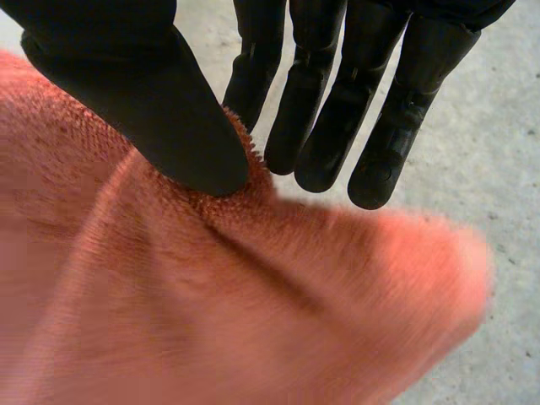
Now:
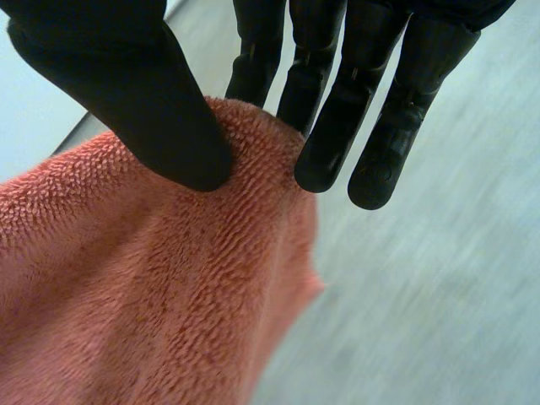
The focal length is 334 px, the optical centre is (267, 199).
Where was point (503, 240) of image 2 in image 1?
[422, 181]
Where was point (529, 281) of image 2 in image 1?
[438, 212]
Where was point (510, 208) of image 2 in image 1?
[430, 155]
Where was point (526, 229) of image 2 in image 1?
[440, 172]
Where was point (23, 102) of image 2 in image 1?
out of view
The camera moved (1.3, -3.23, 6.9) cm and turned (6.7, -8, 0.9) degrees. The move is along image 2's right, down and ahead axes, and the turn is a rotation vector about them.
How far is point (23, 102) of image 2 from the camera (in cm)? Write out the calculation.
In image 1: out of view, so can't triangulate
Depth ~ 69.8 cm
